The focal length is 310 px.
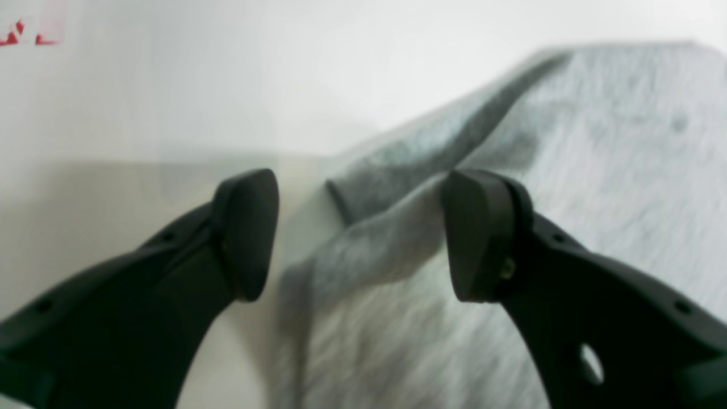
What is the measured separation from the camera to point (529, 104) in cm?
15.0

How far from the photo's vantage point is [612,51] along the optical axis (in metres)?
0.172

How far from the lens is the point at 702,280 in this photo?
0.205 meters

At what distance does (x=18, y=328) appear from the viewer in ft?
0.148

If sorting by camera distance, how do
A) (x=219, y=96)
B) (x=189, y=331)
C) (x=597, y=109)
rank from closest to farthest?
(x=189, y=331) → (x=219, y=96) → (x=597, y=109)

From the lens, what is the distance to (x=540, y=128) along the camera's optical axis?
0.150 m

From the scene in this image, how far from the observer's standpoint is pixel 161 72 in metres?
0.109

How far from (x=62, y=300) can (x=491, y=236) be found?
0.276 ft

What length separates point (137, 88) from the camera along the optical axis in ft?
0.349

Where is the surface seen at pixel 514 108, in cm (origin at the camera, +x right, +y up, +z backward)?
(7.0, 4.8, -14.9)

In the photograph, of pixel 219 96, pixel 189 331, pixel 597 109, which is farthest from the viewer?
pixel 597 109

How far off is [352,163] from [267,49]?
55mm

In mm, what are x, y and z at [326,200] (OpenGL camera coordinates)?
(-17, 3, -126)

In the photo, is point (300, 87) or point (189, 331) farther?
point (300, 87)

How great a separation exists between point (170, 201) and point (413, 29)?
12.2 centimetres

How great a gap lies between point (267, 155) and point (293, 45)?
4.5cm

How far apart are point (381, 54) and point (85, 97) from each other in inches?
4.29

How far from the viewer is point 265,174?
97 millimetres

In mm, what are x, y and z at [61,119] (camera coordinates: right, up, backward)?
(-102, 29, -100)

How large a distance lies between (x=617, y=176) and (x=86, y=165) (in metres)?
0.246

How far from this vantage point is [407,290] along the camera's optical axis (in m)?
0.133

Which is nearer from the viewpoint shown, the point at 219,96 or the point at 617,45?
the point at 219,96
